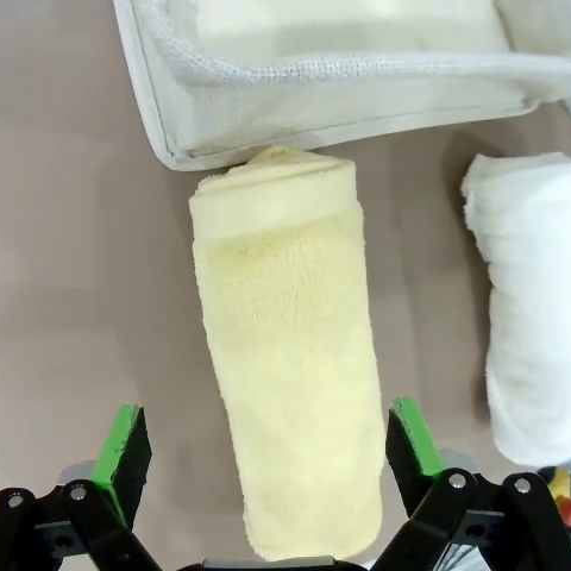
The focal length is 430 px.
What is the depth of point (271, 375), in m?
0.187
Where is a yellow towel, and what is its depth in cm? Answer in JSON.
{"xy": [278, 246], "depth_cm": 17.3}
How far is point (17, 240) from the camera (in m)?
0.208
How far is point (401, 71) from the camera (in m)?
0.107
